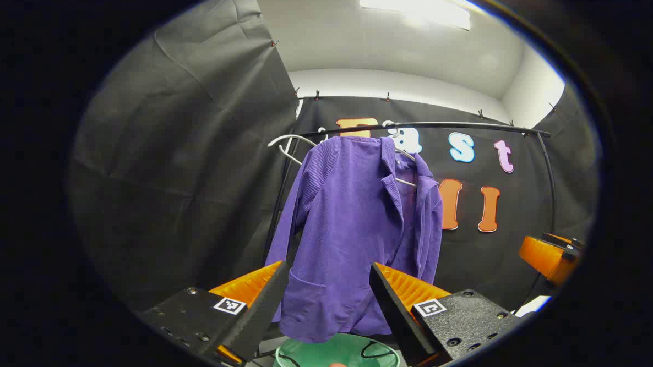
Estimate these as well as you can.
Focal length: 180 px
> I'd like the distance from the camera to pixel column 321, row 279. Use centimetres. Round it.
25 cm.
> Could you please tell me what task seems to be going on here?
Handling clothes on a rack
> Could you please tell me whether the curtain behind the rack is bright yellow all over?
No, the curtain behind the rack is black.
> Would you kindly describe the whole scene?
A two-jawed gripper with orange and black parts faces a purple garment hanging from a dark rail. Black sheeting covers the walls behind it, with colourful letters fixed to it, and a green container sits below. A bright light shines from the pale ceiling.
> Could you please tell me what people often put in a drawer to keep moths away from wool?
Cedar or lavender
